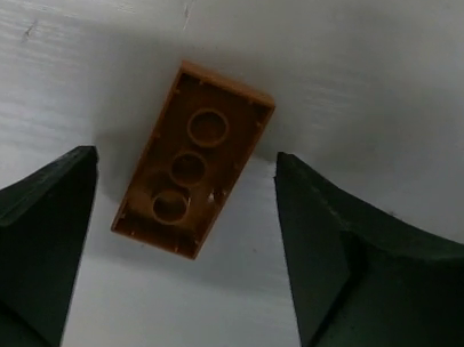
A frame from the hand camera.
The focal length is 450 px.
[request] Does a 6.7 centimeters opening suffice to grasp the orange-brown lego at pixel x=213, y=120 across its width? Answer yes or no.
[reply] yes
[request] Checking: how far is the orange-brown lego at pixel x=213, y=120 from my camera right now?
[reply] roughly 14.3 centimeters
